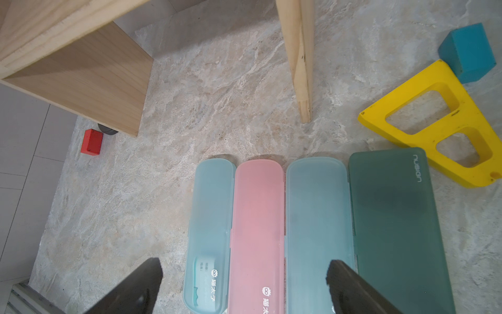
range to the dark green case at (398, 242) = 7 inches
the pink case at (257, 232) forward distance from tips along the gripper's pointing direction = 5 inches
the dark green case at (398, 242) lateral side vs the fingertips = right
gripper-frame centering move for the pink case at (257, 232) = 1 inch right, 4 inches down
